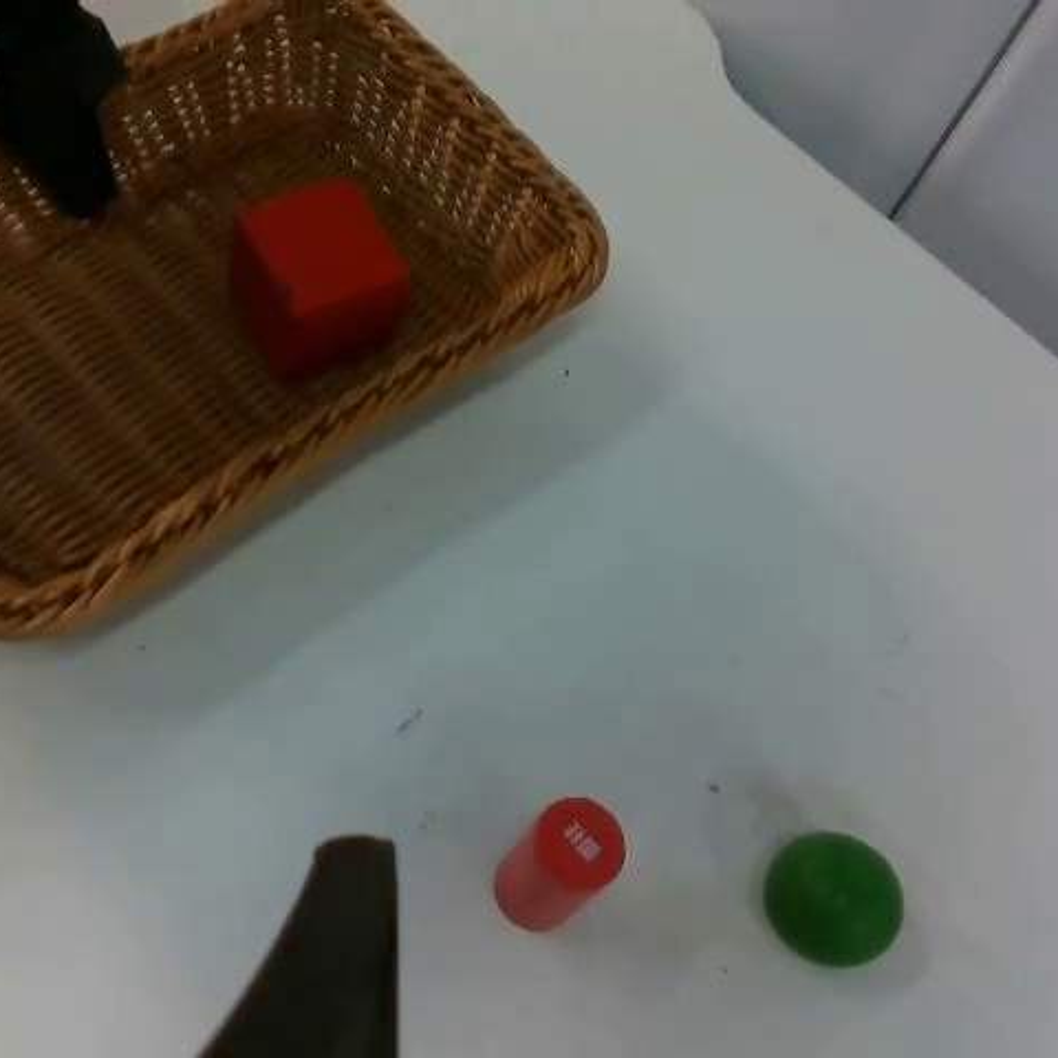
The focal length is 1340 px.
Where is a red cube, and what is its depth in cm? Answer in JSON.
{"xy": [320, 274], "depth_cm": 48.1}
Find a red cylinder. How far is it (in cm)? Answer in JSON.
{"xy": [563, 867], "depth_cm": 39.9}
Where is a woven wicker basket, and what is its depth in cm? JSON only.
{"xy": [179, 527], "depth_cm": 43.7}
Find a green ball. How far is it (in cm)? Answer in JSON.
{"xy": [836, 895], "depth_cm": 43.0}
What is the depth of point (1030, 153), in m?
0.594
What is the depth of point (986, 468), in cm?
57.1
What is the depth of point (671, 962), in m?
0.450
